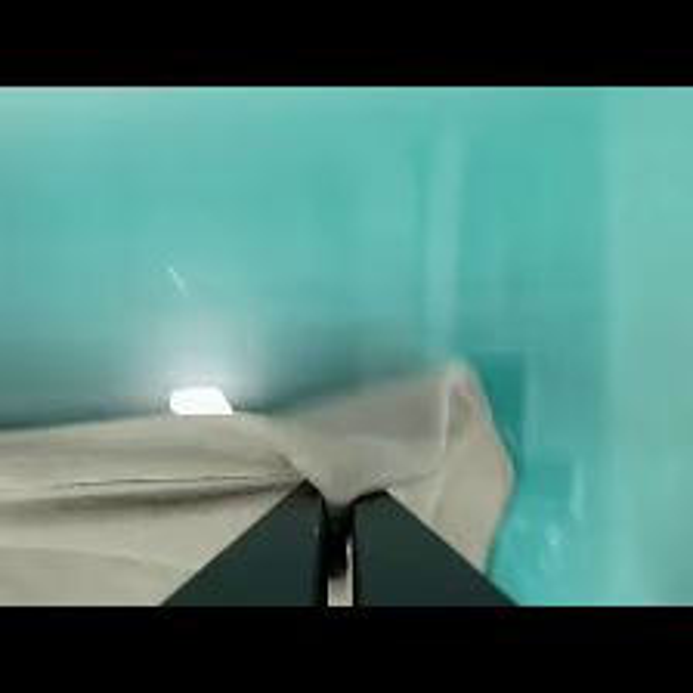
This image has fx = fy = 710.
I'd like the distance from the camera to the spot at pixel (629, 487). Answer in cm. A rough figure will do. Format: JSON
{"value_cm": 28}
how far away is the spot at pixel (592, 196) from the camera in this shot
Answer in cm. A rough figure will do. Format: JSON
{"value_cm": 29}
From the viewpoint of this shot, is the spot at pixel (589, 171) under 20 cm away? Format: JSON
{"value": false}
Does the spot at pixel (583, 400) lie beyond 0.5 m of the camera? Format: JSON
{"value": false}
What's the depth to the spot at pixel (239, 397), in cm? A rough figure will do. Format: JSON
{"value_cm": 31}
